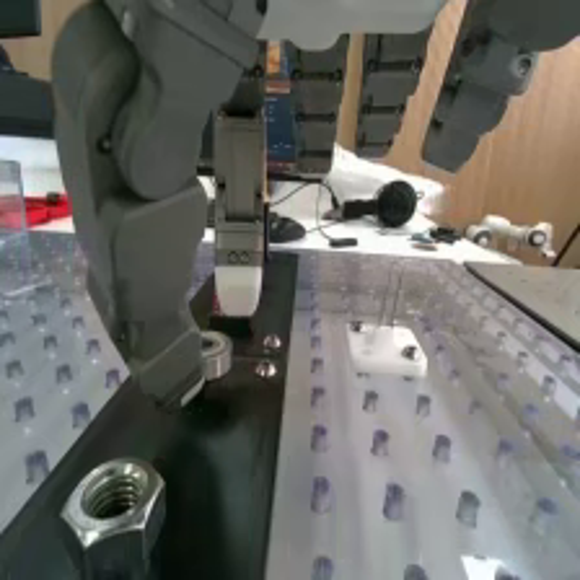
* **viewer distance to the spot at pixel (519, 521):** 10.9cm
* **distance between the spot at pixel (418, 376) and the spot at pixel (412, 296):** 11.9cm
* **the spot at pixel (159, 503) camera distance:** 8.0cm
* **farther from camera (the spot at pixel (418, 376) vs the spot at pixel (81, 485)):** The spot at pixel (418, 376)
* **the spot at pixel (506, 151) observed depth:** 242.9cm
